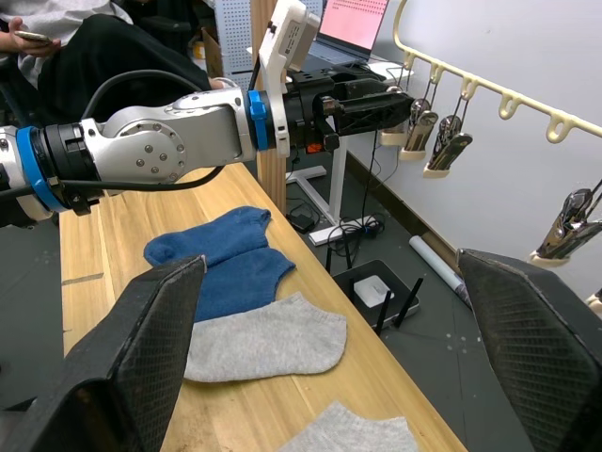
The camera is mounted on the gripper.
quick check: the surface at (525, 347) or the surface at (390, 330) closer to cam?
surface at (525, 347)
The surface at (276, 362) and the surface at (334, 194): which of them is farther from the lens?
surface at (334, 194)
Determine whether the surface at (146, 119) is positioned at a distance of less than 42 cm from the camera. (Y/N)
Y
Range to the surface at (111, 171), in centimetres? Leave out the unit.
26.7
Please tell me the depth of the surface at (142, 143) as seen from the camera. Use centimetres. Leave out the unit.
26.6
